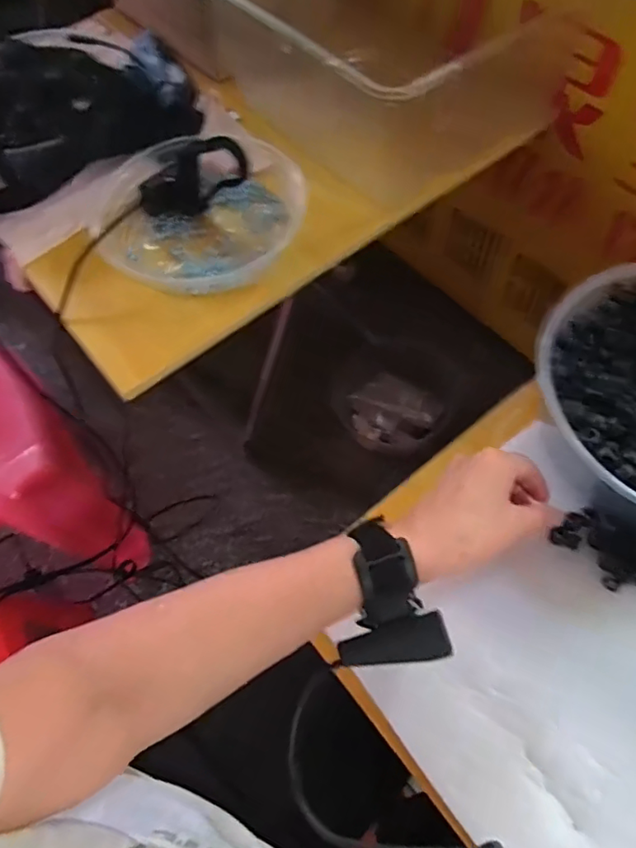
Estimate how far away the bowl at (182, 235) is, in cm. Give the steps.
Endpoints: (103, 213), (305, 213)
Real size: about 22.7 cm
Size in pixels = 305 - 103 = 202 px
Focal length: about 550 px
Distance from the camera = focal length * real size / size in pixels = 550 * 22.7 / 202 = 61.8 cm
